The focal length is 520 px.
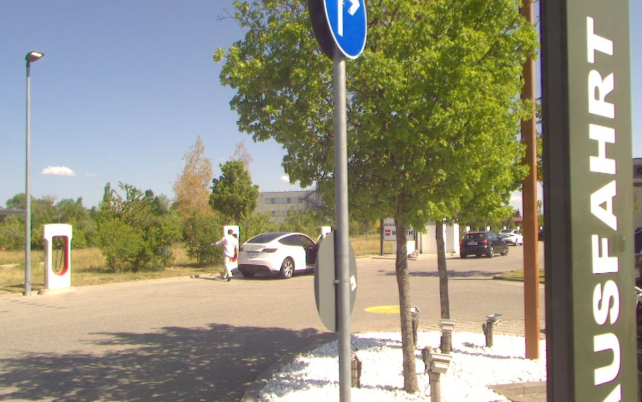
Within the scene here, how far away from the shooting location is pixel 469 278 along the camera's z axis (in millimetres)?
16512

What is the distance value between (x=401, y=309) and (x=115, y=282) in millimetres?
10278

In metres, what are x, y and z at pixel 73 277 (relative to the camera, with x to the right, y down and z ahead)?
(-8.03, 2.38, 16.90)

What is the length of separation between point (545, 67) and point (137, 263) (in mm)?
19043

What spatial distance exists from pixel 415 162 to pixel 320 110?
828 millimetres

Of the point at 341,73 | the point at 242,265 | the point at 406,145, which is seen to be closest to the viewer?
the point at 341,73

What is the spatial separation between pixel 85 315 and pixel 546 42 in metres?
10.2

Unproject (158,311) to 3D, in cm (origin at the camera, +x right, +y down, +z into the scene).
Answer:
(-330, 216, 1054)

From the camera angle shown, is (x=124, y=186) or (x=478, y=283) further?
(x=124, y=186)

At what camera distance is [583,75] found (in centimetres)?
209

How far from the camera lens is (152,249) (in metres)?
19.6

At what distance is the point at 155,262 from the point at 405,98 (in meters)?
18.1

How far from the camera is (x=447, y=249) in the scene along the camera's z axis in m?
6.09

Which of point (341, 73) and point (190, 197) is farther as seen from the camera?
point (190, 197)

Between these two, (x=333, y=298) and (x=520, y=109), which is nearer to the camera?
(x=520, y=109)

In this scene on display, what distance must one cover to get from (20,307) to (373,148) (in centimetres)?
1082

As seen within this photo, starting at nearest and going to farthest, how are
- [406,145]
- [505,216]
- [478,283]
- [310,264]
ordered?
[406,145]
[505,216]
[478,283]
[310,264]

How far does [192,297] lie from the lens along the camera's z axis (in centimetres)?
1307

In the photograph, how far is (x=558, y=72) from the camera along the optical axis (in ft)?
6.95

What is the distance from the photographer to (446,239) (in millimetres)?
5802

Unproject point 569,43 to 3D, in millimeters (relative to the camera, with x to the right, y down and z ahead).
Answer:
(999, -604, 2092)

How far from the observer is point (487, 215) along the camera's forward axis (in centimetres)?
561

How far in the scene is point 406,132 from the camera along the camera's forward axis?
3.55 meters
